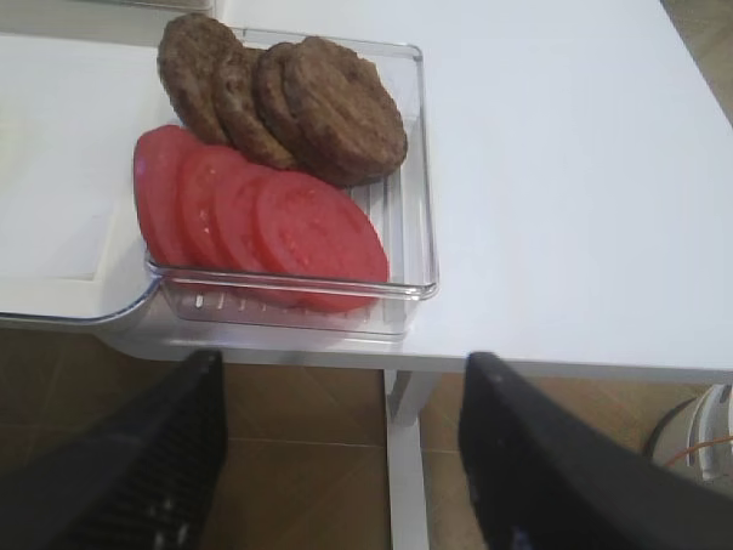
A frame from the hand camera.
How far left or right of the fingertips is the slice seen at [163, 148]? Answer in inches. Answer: Left by 3.3 in.
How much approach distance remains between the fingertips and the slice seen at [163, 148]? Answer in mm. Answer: Approximately 172 mm.
